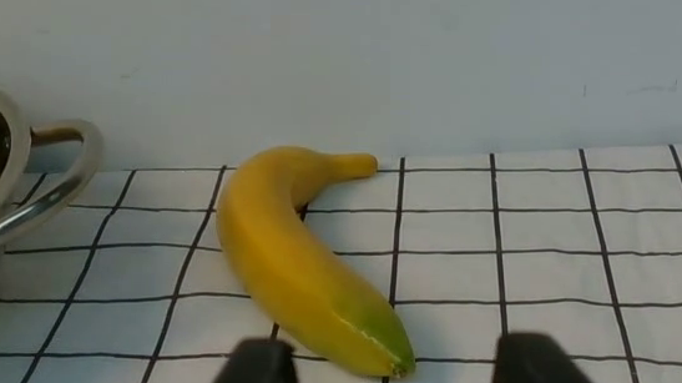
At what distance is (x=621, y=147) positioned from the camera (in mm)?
588

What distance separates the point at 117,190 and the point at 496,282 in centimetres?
20.4

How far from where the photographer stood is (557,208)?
21.22 inches

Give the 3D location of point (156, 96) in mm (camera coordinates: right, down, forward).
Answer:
(-96, -49, 587)

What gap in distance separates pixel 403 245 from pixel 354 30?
0.115m

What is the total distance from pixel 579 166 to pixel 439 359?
0.169 meters

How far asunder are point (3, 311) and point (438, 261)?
190mm

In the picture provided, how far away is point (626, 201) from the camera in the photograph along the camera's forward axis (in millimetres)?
540

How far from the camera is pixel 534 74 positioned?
0.570 metres

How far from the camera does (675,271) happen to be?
0.489 metres

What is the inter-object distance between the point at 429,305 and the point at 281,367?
1.227 ft

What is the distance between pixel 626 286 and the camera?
48.1 centimetres

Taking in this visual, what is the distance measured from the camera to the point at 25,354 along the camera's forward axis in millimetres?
464

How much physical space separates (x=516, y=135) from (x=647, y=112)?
6.8 cm

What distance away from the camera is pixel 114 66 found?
0.580 metres

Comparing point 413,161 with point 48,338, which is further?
point 413,161

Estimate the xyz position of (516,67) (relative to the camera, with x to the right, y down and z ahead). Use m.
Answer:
(0.089, -0.063, 0.568)

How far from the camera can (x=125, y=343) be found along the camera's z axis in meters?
0.467

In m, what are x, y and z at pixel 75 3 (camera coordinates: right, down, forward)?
(-0.133, -0.094, 0.562)

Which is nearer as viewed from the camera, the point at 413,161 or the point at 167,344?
the point at 167,344

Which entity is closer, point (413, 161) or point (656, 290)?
point (656, 290)
